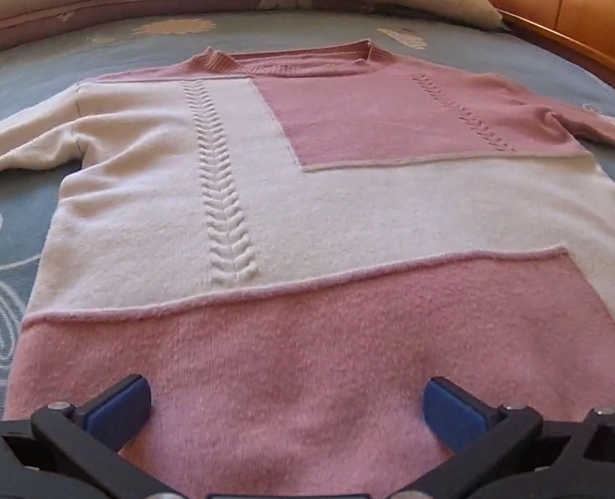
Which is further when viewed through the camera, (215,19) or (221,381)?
(215,19)

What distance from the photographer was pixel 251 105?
0.35 metres

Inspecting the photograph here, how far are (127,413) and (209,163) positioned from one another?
187 mm

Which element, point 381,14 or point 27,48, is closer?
point 27,48

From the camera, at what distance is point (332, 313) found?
0.17 metres

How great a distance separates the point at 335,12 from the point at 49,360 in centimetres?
90.3

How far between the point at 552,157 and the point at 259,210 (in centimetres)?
26.2

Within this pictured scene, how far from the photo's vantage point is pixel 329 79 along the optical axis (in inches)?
16.15

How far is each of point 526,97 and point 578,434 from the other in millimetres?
496

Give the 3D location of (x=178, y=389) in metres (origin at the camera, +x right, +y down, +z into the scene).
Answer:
(-0.047, 0.051, 0.142)

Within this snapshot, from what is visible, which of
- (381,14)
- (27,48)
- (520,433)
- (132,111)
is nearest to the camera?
(520,433)

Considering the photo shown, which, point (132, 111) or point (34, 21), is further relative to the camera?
point (34, 21)

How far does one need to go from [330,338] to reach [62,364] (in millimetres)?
108

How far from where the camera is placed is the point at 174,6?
2.419 ft

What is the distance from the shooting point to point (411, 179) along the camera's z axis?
266 millimetres

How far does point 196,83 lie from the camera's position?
0.38m

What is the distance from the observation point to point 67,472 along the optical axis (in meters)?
0.07

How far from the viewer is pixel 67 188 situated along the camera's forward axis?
221 millimetres

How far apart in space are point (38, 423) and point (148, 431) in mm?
60

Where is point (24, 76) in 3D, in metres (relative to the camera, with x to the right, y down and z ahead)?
(-0.387, -0.251, 0.451)

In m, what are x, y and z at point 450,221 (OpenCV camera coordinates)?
(0.082, -0.017, 0.230)

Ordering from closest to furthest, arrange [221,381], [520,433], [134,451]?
[520,433] < [134,451] < [221,381]

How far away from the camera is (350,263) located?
0.20m
